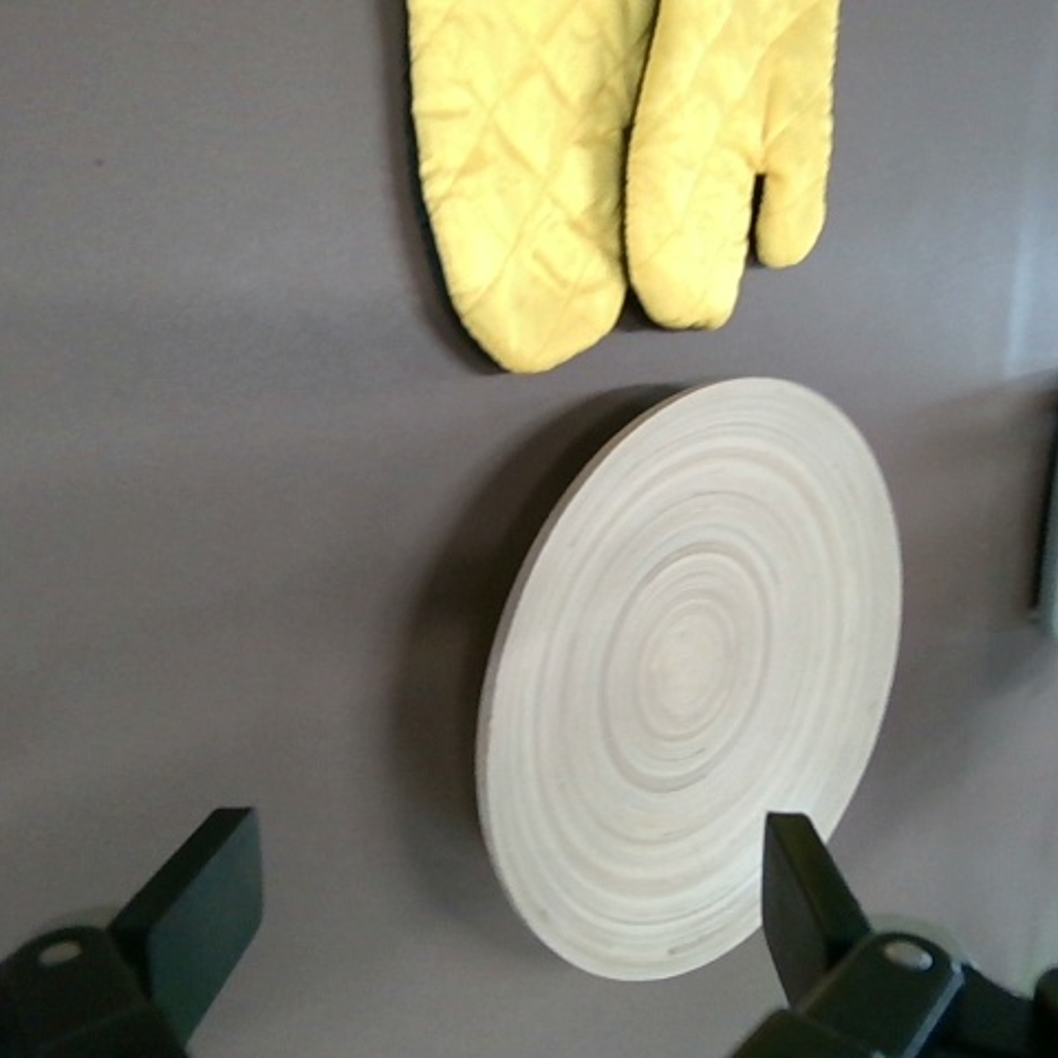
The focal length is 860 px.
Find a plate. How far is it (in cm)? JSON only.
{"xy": [691, 660], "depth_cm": 43.7}
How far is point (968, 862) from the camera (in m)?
0.77
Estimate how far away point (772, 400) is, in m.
0.40
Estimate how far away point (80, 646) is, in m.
0.27
